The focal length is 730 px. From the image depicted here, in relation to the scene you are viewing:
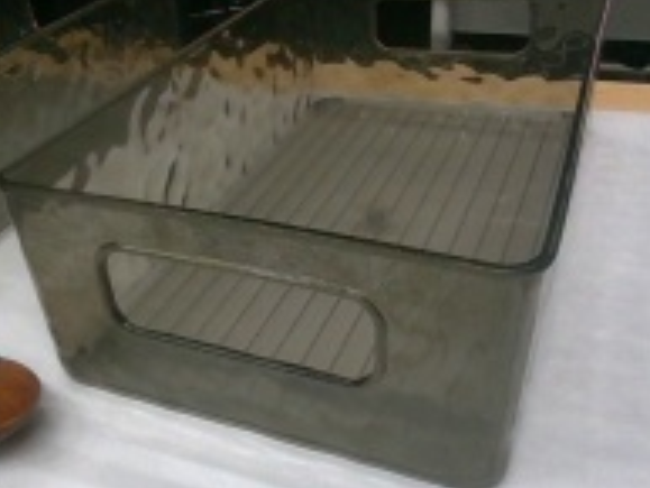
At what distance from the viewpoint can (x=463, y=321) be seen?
0.557 feet

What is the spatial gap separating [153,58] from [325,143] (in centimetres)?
12.1

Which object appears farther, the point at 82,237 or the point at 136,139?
the point at 136,139

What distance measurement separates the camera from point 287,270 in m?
0.179

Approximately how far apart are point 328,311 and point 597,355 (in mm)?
91

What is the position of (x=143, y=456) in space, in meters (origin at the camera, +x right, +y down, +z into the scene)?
(-0.055, 0.064, 0.214)

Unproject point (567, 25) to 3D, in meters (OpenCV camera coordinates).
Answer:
(0.118, -0.106, 0.378)

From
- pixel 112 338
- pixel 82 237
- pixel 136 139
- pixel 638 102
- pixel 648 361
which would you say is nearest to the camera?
pixel 82 237

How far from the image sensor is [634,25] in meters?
1.715

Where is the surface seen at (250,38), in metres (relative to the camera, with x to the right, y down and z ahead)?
(-0.035, -0.095, 0.349)

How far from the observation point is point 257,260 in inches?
7.13

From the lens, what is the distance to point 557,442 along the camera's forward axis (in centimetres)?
21.5

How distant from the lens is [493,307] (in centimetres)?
16.5

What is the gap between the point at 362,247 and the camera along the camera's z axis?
16.8 cm

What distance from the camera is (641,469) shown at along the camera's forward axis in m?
0.206

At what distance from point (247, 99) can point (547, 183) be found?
0.143 meters

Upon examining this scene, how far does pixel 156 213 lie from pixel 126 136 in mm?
94

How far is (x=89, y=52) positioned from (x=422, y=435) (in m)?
0.271

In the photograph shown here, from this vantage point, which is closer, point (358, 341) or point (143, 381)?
point (143, 381)

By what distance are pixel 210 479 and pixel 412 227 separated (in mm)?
150

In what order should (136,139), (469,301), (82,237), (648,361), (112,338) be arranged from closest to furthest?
1. (469,301)
2. (82,237)
3. (112,338)
4. (648,361)
5. (136,139)

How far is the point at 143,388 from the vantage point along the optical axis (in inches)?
9.01

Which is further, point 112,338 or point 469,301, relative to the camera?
point 112,338
